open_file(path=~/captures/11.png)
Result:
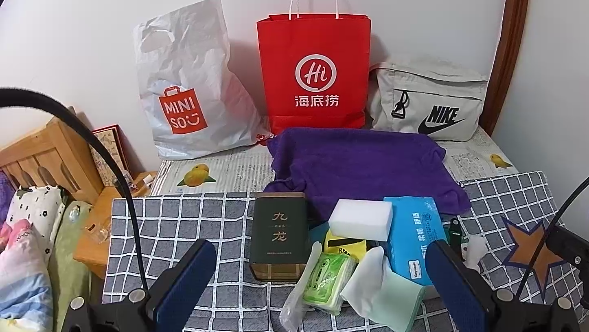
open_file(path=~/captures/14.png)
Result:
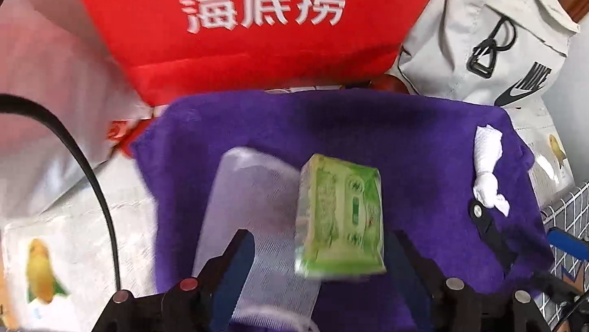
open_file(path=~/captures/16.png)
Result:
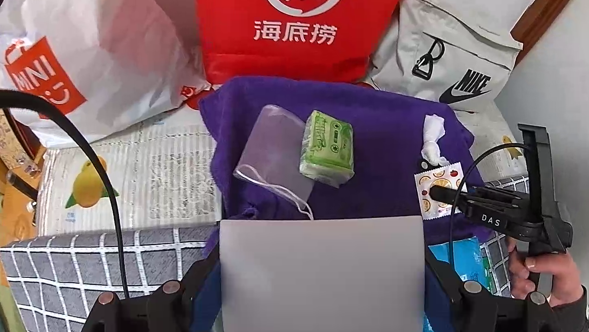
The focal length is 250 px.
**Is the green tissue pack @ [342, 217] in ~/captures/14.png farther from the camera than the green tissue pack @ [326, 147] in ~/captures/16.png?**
No.

